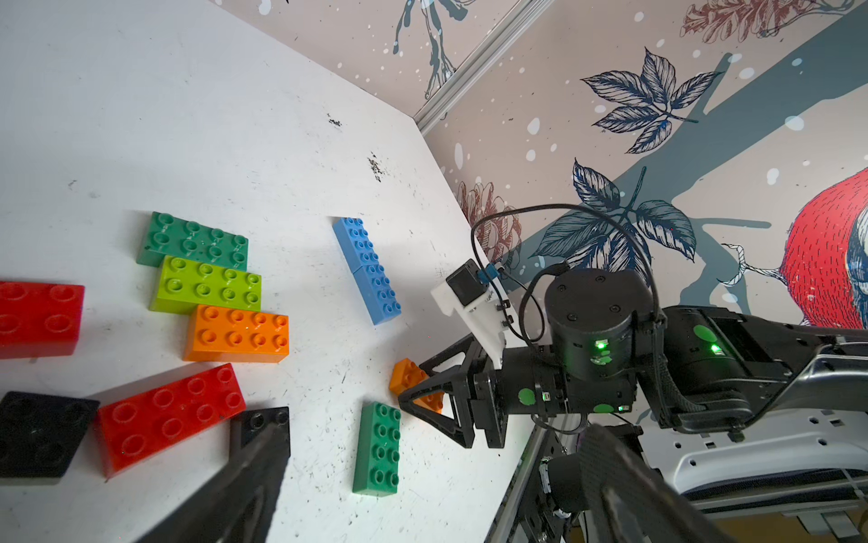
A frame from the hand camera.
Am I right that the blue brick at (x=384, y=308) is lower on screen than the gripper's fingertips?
No.
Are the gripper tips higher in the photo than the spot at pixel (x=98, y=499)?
Yes.
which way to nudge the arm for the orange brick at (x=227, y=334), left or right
Left.
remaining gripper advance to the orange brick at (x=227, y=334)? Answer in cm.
10.8 centimeters.
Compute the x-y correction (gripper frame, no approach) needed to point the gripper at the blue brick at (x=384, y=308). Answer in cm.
5.4 centimeters left, 11.0 centimeters down.
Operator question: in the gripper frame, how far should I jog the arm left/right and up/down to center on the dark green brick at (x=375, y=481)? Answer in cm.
4.5 centimeters left, 16.2 centimeters down.
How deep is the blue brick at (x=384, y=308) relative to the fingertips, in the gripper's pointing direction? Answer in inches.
9.0 inches.
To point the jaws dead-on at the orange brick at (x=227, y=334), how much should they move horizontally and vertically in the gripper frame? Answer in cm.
14.4 centimeters left, 4.9 centimeters down.
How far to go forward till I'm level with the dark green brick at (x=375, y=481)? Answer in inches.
3.1 inches.
